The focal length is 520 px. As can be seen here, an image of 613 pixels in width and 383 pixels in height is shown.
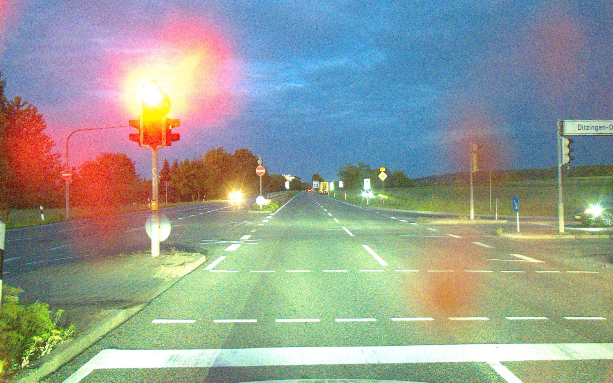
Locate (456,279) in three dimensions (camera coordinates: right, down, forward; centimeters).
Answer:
(254, 152, 903)

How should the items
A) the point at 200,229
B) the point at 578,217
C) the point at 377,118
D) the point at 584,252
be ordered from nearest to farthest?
the point at 584,252 < the point at 200,229 < the point at 578,217 < the point at 377,118

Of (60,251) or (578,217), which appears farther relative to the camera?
(578,217)

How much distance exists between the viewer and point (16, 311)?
4.29m

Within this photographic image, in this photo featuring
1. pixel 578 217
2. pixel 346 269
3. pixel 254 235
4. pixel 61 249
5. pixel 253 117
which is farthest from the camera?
pixel 253 117

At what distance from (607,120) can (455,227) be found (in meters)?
7.10

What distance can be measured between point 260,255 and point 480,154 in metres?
17.1

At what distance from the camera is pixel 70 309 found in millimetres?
6217

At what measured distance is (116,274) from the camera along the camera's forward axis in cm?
895

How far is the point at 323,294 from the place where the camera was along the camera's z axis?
7.51 metres

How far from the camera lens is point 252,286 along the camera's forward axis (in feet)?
26.9

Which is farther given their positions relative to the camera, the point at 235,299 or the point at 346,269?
the point at 346,269

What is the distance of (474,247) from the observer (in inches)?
569

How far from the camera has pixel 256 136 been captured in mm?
34927

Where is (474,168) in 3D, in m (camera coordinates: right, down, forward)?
(8.20, -0.93, 25.91)

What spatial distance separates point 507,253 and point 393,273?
16.1ft

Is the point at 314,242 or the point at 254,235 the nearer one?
the point at 314,242

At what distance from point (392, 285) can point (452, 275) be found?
172 centimetres

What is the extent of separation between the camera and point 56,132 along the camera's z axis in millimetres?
34165

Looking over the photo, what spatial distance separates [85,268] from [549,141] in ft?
50.9

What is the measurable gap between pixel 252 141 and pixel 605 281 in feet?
91.4

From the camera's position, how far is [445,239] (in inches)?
652

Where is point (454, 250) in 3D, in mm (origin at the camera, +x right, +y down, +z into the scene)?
(3738, 1554, 13483)
